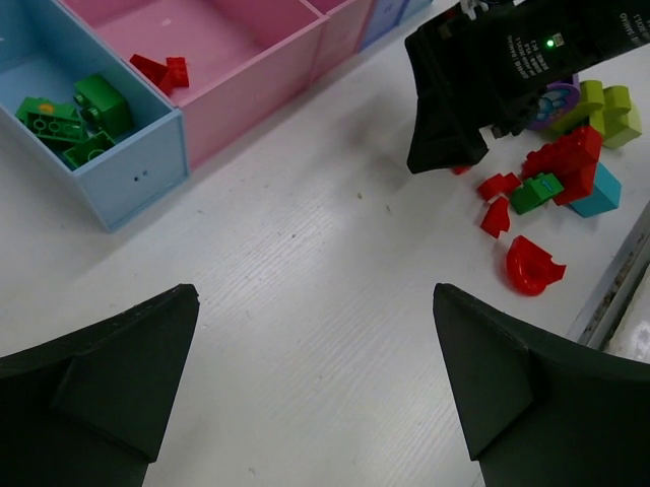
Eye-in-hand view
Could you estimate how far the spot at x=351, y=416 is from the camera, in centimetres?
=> roughly 27.1 centimetres
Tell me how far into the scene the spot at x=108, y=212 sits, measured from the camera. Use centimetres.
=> roughly 26.3 centimetres
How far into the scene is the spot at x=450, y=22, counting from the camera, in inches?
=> roughly 10.0 inches
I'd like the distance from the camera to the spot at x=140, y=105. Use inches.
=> roughly 10.9 inches
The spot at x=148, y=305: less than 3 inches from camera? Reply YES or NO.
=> NO
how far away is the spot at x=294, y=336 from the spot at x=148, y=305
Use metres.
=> roughly 0.173 metres
